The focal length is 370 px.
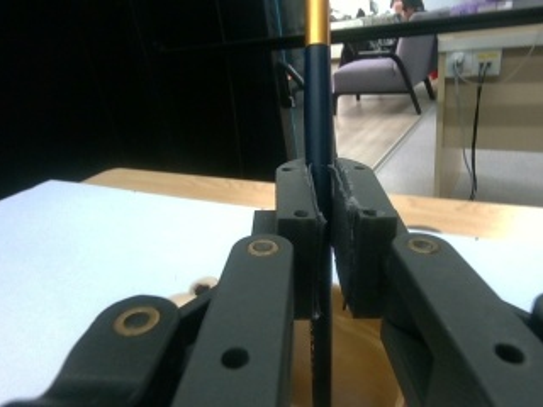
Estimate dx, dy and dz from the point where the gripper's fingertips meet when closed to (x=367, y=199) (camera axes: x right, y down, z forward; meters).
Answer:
(0.006, -0.007, -0.030)

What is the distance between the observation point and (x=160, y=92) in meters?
1.424

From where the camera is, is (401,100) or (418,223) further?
(401,100)

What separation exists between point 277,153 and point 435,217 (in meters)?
1.239

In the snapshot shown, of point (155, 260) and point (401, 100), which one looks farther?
point (401, 100)

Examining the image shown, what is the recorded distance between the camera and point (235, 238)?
0.344 meters

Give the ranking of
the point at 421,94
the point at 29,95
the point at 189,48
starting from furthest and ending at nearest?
the point at 421,94 > the point at 189,48 > the point at 29,95

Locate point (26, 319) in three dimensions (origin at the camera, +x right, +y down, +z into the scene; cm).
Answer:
(-18.3, 8.7, 28.7)

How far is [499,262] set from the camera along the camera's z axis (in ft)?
0.825

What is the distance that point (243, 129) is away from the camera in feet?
4.792

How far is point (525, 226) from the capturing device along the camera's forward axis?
0.309m

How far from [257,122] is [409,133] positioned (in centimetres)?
159.8

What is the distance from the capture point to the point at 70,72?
1.282 m

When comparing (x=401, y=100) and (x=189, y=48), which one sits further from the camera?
(x=401, y=100)

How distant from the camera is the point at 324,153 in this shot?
0.093m

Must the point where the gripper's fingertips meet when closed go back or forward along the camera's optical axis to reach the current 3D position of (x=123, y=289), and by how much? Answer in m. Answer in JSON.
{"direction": "forward", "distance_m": 0.191}

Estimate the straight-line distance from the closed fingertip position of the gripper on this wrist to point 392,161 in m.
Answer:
2.226

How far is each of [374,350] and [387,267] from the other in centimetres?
6.6

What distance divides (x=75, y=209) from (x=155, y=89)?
105.1 centimetres

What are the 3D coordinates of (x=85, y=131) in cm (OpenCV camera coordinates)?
(-66.1, -25.8, 135.7)

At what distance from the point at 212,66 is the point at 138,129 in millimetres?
390

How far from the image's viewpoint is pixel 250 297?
0.201ft

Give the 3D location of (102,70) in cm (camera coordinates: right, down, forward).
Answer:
(-60.6, -48.1, 136.6)

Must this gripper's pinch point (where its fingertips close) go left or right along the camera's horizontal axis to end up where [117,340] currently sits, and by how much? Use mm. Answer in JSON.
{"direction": "left", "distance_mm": 39}

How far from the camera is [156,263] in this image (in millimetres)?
329

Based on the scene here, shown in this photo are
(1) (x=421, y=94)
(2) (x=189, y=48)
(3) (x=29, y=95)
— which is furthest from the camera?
(1) (x=421, y=94)

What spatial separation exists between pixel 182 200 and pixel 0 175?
102.0cm
